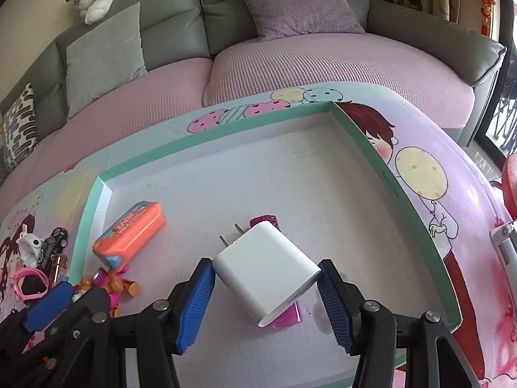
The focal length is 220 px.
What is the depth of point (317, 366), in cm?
10.8
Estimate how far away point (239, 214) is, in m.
0.181
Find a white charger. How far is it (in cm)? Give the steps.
Position in the image: (266, 271)
Edge pixels: (235, 296), (294, 245)
Apparent size = sqrt((294 - 235)^2 + (296 - 245)^2) = 78 px
Actual size: about 3.9 cm
Depth = focal length * actual size / apparent size = 220 * 3.9 / 78 = 11.0 cm
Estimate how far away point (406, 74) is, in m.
0.362
